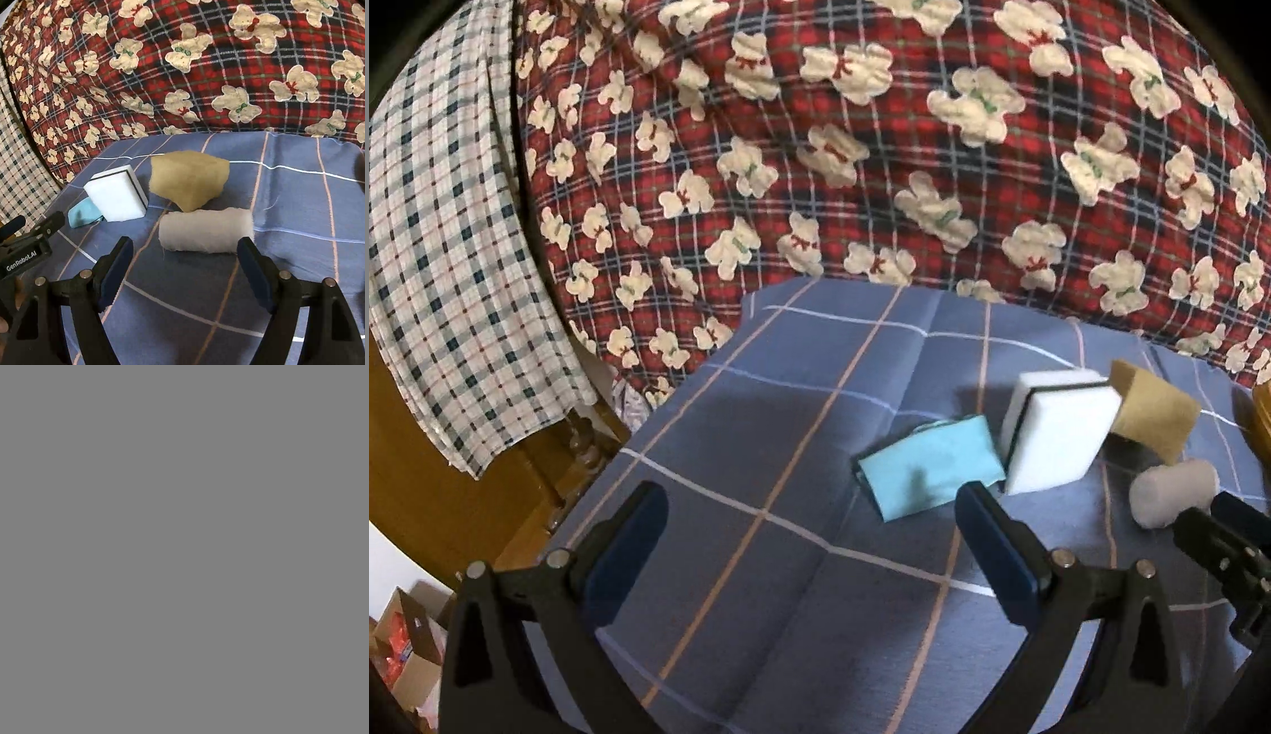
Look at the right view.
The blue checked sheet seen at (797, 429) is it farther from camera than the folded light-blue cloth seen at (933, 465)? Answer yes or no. Yes.
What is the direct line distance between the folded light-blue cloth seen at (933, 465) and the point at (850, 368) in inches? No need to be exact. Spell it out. Four inches.
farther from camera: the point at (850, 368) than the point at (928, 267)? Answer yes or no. No.
